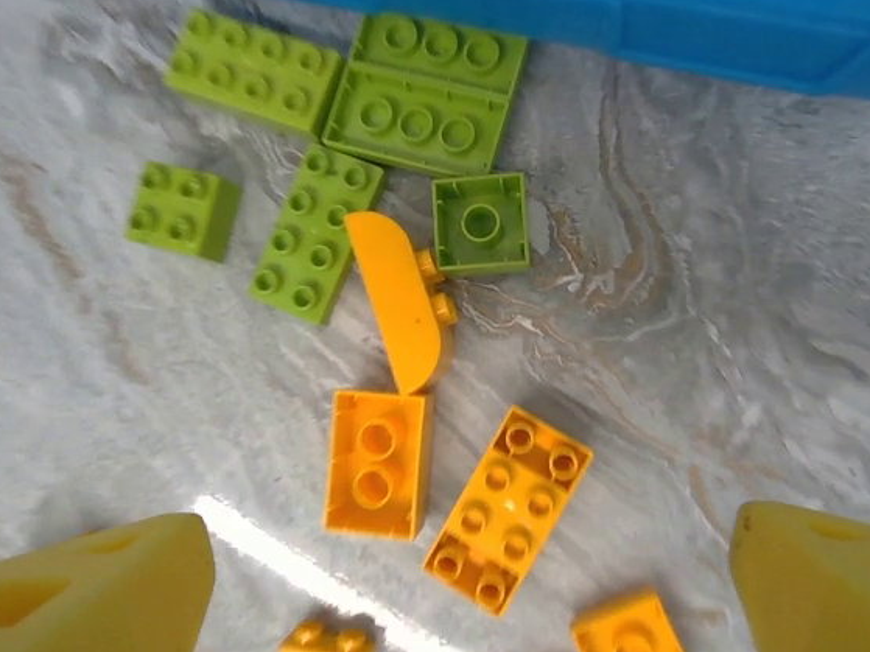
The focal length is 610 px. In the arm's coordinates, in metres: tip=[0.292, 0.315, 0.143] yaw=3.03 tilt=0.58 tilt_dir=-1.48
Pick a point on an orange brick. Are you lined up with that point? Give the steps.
Orange brick: pixel (380, 438)
Going straight down, the gripper lands at: (512, 453)
Offset right in the picture ≈ -0.045 m
Offset up in the picture ≈ 0.005 m
Picture right, in the arm's axes = (cos(yaw), sin(yaw)) = (cos(3.03), sin(3.03)) = (-0.994, 0.111)
Picture up, in the arm's axes = (-sin(yaw), cos(yaw)) = (-0.111, -0.994)
Move = offset right · picture right + offset up · picture up = -0.045 · (-0.994, 0.111) + 0.005 · (-0.111, -0.994) = (0.044, -0.010) m
New position = tip + move = (0.292, 0.315) + (0.044, -0.010) = (0.336, 0.305) m
Length of the move = √(0.044² + (-0.010)²) = 0.045 m
Lined up (within 0.02 m)? 0.045 ≥ 0.02, so no
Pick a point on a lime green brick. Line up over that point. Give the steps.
Lime green brick: pixel (301, 273)
Going straight down, the gripper lands at: (512, 453)
Offset right in the picture ≈ -0.077 m
Offset up in the picture ≈ 0.065 m
Picture right, in the arm's axes = (cos(yaw), sin(yaw)) = (cos(3.03), sin(3.03)) = (-0.994, 0.111)
Picture up, in the arm's axes = (-sin(yaw), cos(yaw)) = (-0.111, -0.994)
Move = offset right · picture right + offset up · picture up = -0.077 · (-0.994, 0.111) + 0.065 · (-0.111, -0.994) = (0.069, -0.073) m
New position = tip + move = (0.292, 0.315) + (0.069, -0.073) = (0.361, 0.242) m
Length of the move = √(0.069² + (-0.073)²) = 0.100 m
Lined up before moving (within 0.02 m)? 0.100 ≥ 0.02, so no
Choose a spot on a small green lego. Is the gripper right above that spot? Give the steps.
Small green lego: pixel (184, 212)
Going straight down, the gripper lands at: (512, 453)
Offset right in the picture ≈ -0.118 m
Offset up in the picture ≈ 0.087 m
Picture right, in the arm's axes = (cos(yaw), sin(yaw)) = (cos(3.03), sin(3.03)) = (-0.994, 0.111)
Picture up, in the arm's axes = (-sin(yaw), cos(yaw)) = (-0.111, -0.994)
Move = offset right · picture right + offset up · picture up = -0.118 · (-0.994, 0.111) + 0.087 · (-0.111, -0.994) = (0.108, -0.100) m
New position = tip + move = (0.292, 0.315) + (0.108, -0.100) = (0.400, 0.215) m
Length of the move = √(0.108² + (-0.100)²) = 0.147 m
Lined up (within 0.02 m)? 0.147 ≥ 0.02, so no
